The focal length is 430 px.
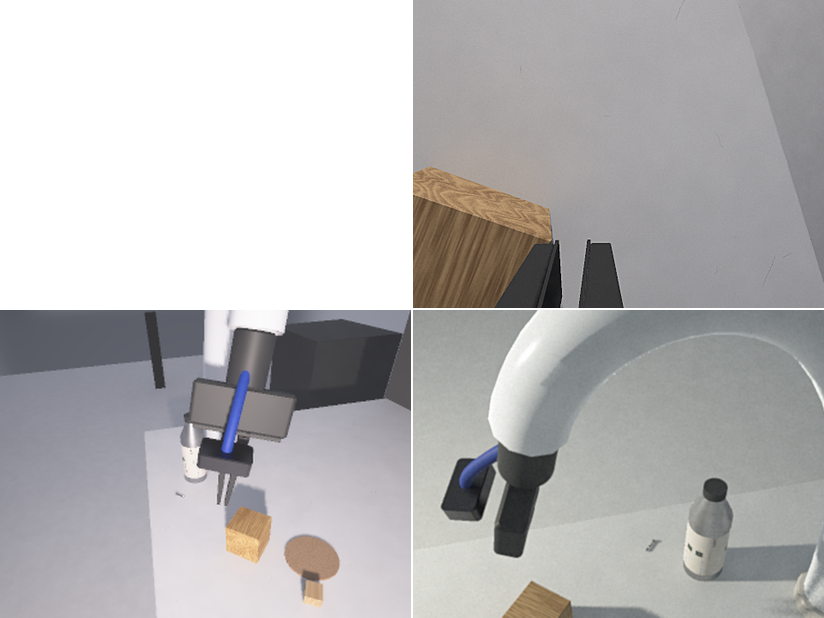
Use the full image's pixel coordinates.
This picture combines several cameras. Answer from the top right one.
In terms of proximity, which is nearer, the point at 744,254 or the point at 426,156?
the point at 426,156

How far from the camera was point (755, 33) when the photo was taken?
3.425 ft

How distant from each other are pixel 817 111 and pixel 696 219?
38.72 inches

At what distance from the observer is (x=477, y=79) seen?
210 mm

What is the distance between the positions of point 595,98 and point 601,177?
41 millimetres

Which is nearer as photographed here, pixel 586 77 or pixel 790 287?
pixel 586 77

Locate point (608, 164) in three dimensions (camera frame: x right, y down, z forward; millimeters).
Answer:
(-5, 6, 224)

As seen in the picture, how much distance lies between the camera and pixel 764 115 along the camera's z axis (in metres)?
0.238

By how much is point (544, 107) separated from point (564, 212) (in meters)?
0.055

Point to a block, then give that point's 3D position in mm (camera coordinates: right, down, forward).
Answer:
(463, 245), at (-56, 33, 155)

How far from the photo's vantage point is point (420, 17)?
0.203 m

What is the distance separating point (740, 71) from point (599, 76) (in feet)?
0.256

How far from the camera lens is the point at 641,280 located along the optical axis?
0.232 metres

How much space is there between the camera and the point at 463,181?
0.202m

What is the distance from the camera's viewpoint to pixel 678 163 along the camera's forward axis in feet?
0.757

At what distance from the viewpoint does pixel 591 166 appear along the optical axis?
22.2 centimetres

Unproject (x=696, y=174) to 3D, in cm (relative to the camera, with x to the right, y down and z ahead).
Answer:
(4.2, 1.1, 23.3)
